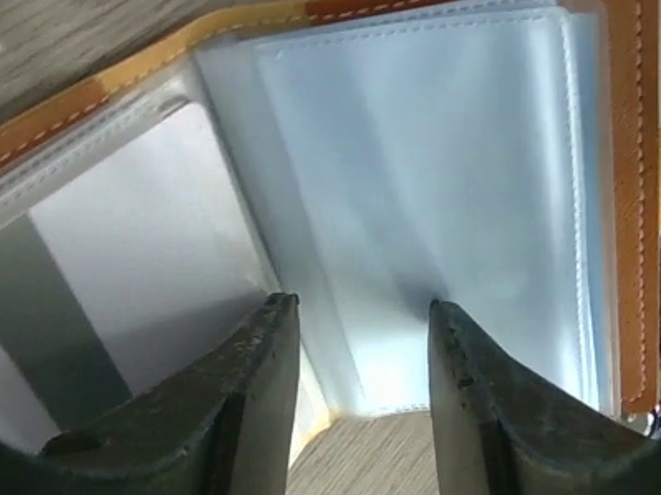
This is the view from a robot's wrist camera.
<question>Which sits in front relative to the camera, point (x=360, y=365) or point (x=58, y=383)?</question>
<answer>Point (x=58, y=383)</answer>
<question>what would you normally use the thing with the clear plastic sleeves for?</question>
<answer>holding cards</answer>
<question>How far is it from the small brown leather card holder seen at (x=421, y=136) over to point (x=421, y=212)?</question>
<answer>Approximately 15mm</answer>
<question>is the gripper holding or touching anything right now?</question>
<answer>its fingers are open and right over the plastic sleeves, but it's not clear if they're actually touching them.</answer>
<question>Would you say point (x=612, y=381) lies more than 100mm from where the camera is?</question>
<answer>Yes</answer>
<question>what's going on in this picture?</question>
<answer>a dark two-fingered gripper is over an open brown card holder with stitched edges and clear plastic sleeves, lying on a wood-look surface.</answer>
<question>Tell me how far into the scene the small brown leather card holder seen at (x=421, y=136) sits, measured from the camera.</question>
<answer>Approximately 122mm</answer>
